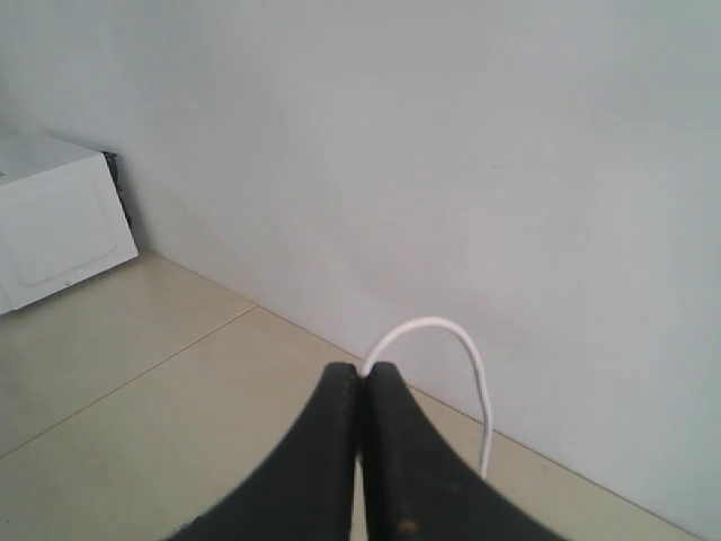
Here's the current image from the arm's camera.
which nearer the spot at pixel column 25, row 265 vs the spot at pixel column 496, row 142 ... the spot at pixel column 496, row 142
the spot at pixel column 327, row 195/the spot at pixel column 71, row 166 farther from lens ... the spot at pixel column 71, row 166
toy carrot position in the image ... not visible
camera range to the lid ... no lid in this image
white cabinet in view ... yes
